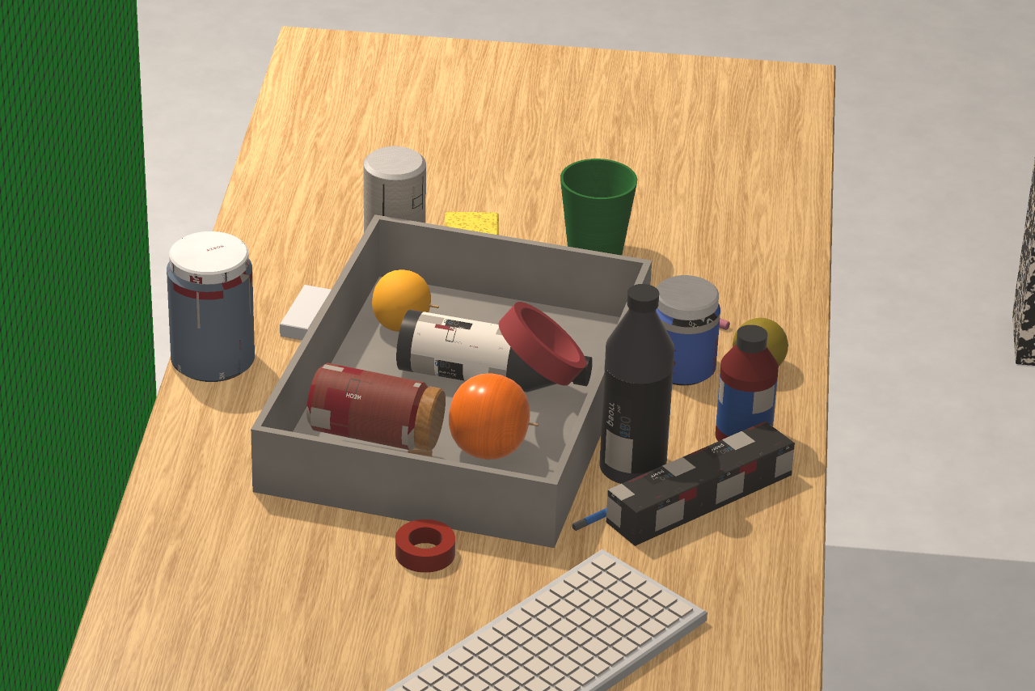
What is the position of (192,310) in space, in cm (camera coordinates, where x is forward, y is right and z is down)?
(300.3, -32.3, -3.5)

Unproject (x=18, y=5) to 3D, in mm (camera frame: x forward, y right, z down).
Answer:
(3086, -510, -347)

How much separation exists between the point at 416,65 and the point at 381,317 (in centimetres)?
58.1

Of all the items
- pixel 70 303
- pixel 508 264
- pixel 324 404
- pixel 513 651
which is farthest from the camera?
pixel 70 303

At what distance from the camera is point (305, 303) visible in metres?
3.151

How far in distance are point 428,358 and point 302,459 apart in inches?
8.72

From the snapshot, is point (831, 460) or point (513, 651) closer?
point (513, 651)

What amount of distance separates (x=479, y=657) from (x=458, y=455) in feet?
1.047

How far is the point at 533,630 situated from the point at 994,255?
2.108 metres

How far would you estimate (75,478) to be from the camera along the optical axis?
3.547 meters

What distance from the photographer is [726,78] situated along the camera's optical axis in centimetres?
359.8

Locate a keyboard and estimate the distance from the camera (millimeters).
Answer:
(567,635), 2724 millimeters

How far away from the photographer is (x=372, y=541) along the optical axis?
112.25 inches

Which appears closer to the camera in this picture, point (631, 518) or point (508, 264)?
point (631, 518)

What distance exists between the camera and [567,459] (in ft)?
9.321

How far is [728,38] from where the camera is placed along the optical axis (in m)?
5.212

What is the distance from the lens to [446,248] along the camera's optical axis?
3177 millimetres

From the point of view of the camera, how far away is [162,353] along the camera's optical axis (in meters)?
4.388
